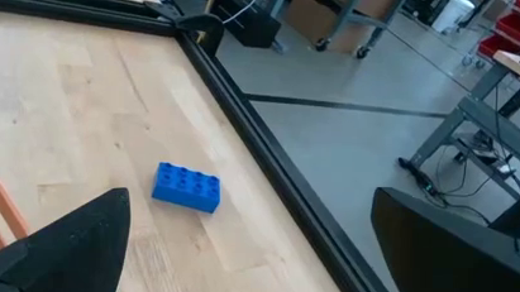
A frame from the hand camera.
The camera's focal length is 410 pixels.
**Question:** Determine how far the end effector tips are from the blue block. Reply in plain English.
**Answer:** Measured at the fingertips, my distance to the blue block is 280 mm.

